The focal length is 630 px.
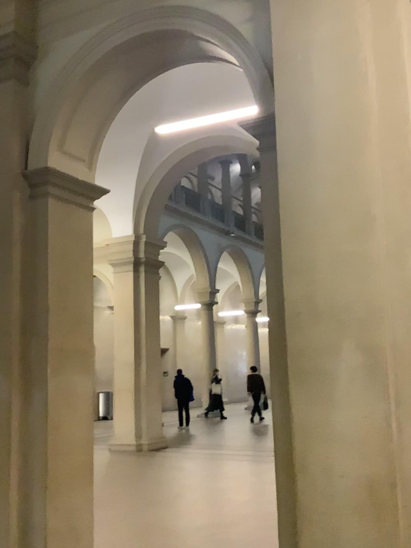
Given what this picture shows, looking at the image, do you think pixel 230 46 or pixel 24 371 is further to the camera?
pixel 24 371

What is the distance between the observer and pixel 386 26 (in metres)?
3.67

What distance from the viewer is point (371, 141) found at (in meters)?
3.56

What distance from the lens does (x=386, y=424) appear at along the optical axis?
3231 mm

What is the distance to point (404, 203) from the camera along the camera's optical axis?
11.6 feet

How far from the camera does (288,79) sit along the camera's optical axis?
370cm

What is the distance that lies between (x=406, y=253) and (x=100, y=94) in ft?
9.01

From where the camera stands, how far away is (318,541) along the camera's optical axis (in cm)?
333

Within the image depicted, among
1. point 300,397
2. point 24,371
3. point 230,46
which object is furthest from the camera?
point 24,371

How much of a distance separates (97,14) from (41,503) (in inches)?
143

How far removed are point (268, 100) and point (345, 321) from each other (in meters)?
1.39

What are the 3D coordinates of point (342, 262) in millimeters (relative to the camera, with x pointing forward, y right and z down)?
(3431, 739, -64)

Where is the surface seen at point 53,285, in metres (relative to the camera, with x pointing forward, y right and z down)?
(4.81, -1.17, 0.09)

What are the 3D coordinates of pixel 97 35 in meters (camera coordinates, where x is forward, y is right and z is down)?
(4.62, -0.79, -1.76)

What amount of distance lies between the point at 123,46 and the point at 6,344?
2365 mm

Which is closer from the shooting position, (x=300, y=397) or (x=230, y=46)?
(x=300, y=397)

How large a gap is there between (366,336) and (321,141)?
111cm

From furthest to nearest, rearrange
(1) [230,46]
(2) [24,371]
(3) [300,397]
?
(2) [24,371]
(1) [230,46]
(3) [300,397]

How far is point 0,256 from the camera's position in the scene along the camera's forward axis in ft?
15.5

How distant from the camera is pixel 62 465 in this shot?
4585 mm

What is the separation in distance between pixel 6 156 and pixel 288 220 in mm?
2422

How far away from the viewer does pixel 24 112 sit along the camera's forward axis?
4.87 metres
